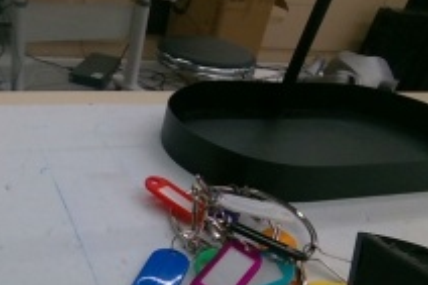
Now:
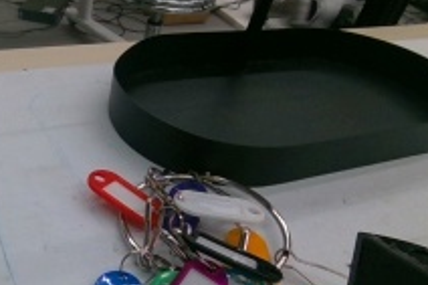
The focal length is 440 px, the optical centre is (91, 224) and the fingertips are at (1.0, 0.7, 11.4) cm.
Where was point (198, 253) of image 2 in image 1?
[237, 235]
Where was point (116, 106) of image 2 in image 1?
[168, 132]
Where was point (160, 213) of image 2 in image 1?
[205, 210]
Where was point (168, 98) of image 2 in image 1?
[214, 129]
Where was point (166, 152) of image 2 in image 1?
[210, 168]
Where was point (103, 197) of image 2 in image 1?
[157, 196]
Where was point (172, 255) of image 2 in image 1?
[214, 241]
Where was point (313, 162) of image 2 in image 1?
[341, 185]
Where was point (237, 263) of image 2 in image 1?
[270, 244]
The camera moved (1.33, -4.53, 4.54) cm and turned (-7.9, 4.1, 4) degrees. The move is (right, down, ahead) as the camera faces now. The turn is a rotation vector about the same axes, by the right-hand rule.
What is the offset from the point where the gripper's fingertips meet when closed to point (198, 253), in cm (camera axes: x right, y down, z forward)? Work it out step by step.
Match in image 1: (237, 235)
Lens distortion: small
With the camera's turn undone = (237, 235) rotated by (7.9, -4.1, -4) degrees = (202, 166)
Parallax in y = 166 - 253 = -87 px
Pixels from centre = 166 - 224 = -58 px
Depth = (focal length * move down - pixels from centre * move ahead) / parallax = (440 * (-4.53) - (-58) * 4.54) / (-87) = (-1993.2 - (-263.32)) / (-87) = -1729.88 / (-87) = 19.9 cm
Right of the camera = (x - centre x) * depth / focal length = (198 - 91) * 19.9 / 440 = 4.8 cm
Down from the camera = (y - centre y) * depth / focal length = (253 - 224) * 19.9 / 440 = 1.3 cm
From the fingertips = (right, down, depth) - fingertips = (4.8, 1.3, 19.9) - (1.0, 0.7, 11.4) = (3.8, 0.6, 8.5) cm
Would closing now pinch that exact spot? no
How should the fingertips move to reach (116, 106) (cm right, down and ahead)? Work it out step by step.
Match in image 1: (168, 132)
Lens distortion: small
With the camera's turn undone = (168, 132) rotated by (7.9, -4.1, -4) degrees = (129, 63)
Parallax in y = 63 - 106 = -43 px
Pixels from centre = 63 - 224 = -161 px
Depth = (focal length * move down - pixels from centre * move ahead) / parallax = (440 * (-4.53) - (-161) * 4.54) / (-43) = (-1993.2 - (-730.94)) / (-43) = -1262.26 / (-43) = 29.4 cm
Right of the camera = (x - centre x) * depth / focal length = (116 - 91) * 29.4 / 440 = 1.7 cm
Down from the camera = (y - centre y) * depth / focal length = (106 - 224) * 29.4 / 440 = -7.9 cm
From the fingertips = (right, down, depth) - fingertips = (1.7, -7.9, 29.4) - (1.0, 0.7, 11.4) = (0.7, -8.6, 18.0) cm
Would closing now pinch that exact spot? no
